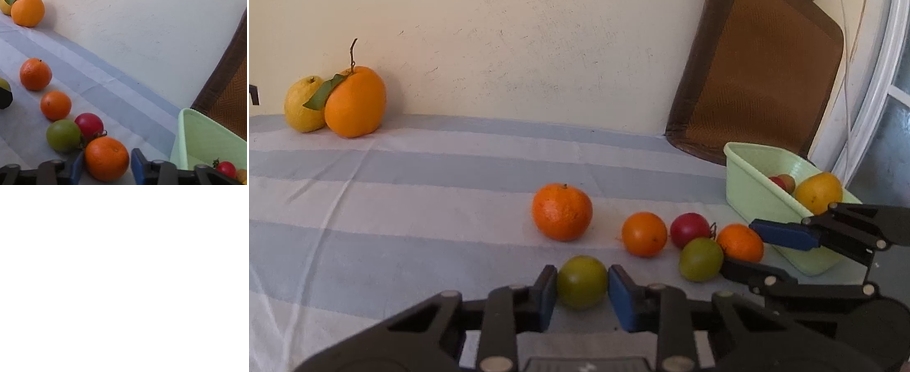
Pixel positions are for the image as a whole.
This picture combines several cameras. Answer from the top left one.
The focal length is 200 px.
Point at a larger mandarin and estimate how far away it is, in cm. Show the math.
Position in the image: (35, 73)
Opposite edges: (23, 86), (46, 63)
Span in pixels = sqrt((46 - 23)**2 + (86 - 63)**2) = 33 px
Real span ~ 3.7 cm
Distance from the camera = focal length * real span / span in pixels = 200 * 3.7 / 33 = 22.4 cm
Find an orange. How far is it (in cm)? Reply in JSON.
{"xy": [106, 157], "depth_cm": 14.8}
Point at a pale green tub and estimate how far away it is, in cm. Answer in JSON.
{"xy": [199, 137], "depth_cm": 23.3}
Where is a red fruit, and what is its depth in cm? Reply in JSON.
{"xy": [89, 125], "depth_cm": 18.1}
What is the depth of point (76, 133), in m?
0.162
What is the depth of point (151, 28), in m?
0.370
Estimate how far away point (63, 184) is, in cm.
9.4
